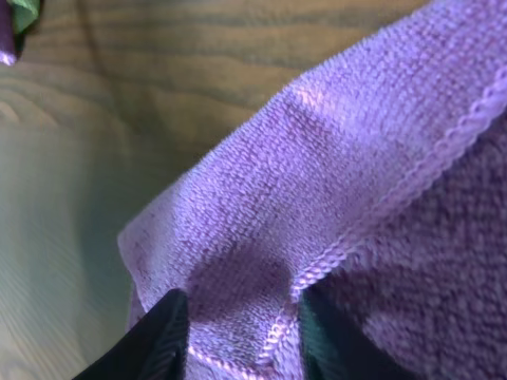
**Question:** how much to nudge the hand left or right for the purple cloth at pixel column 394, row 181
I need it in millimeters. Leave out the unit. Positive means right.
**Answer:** 36

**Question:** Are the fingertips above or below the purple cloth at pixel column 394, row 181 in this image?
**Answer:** below

